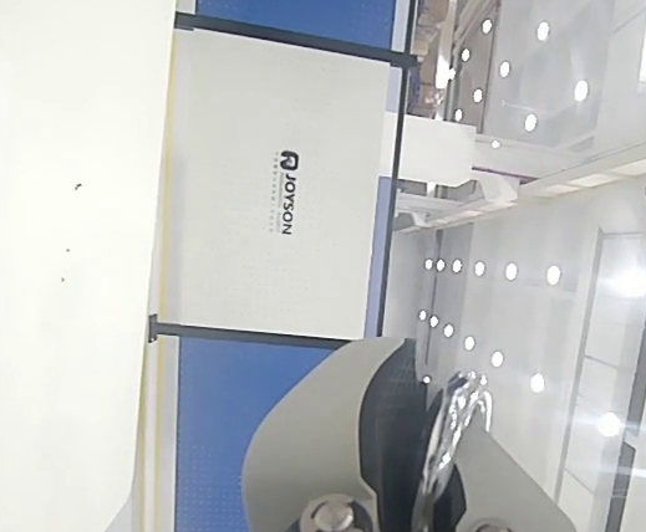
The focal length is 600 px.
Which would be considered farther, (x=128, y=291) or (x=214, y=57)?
(x=214, y=57)

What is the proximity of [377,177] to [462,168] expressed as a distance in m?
3.736

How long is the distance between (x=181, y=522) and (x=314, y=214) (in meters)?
1.737

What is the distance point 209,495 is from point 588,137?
4866mm

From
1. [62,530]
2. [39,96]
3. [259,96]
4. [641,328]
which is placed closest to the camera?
[39,96]

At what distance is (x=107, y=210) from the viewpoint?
52.5cm

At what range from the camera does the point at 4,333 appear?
1.181ft

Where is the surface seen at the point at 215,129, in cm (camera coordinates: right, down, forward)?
(-46.7, -59.6, 297.9)

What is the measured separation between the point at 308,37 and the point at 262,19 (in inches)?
8.25

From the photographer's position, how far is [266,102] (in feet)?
9.704

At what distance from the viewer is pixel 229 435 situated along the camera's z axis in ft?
9.997

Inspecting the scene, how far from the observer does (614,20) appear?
18.185 ft

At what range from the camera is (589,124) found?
587.0cm

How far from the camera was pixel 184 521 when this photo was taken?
3092 millimetres

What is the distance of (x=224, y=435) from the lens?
3.049 m

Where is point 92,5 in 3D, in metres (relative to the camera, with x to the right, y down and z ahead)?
(-0.149, -0.169, 0.461)

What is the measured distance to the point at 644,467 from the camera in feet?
15.250

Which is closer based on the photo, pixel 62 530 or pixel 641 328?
pixel 62 530

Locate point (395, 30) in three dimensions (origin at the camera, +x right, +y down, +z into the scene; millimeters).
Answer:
(337, -1058, 2938)

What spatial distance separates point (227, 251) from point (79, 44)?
2.575 m

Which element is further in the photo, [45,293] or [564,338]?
[564,338]

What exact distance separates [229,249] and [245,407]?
2.546ft

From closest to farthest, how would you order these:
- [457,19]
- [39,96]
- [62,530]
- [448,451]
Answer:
[448,451], [39,96], [62,530], [457,19]
